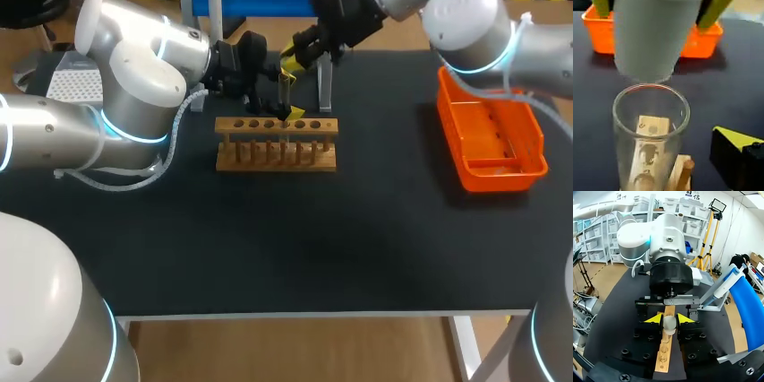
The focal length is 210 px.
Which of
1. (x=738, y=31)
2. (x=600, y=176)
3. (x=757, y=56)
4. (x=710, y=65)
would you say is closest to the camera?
(x=600, y=176)

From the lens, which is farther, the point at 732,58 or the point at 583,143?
the point at 732,58

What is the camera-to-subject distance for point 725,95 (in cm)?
37.3

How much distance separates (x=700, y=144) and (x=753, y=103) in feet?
0.448

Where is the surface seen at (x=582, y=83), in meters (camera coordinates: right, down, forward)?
(-0.158, -0.019, 0.366)

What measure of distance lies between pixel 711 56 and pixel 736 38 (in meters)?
0.139

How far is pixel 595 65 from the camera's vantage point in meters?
0.407

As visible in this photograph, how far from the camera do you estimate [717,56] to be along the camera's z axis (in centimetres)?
47.0

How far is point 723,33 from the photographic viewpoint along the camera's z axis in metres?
0.559

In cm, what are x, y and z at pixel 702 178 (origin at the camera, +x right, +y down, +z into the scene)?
(4.7, 10.8, 25.5)

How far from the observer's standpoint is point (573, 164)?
249 millimetres

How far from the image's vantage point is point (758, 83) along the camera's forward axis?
1.326ft

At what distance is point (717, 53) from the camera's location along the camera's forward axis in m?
0.475

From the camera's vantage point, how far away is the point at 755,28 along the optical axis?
608mm

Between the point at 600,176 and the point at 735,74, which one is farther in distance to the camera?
the point at 735,74

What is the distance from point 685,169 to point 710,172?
0.269 ft

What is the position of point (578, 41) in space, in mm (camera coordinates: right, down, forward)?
(-224, -132, 478)

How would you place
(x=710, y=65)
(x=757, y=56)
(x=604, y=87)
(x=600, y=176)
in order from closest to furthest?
(x=600, y=176) < (x=604, y=87) < (x=710, y=65) < (x=757, y=56)

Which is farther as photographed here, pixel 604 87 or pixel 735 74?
pixel 735 74

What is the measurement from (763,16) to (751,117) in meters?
2.303

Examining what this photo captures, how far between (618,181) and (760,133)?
0.724 ft

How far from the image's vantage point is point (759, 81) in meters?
0.408

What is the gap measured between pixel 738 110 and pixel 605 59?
0.285 metres
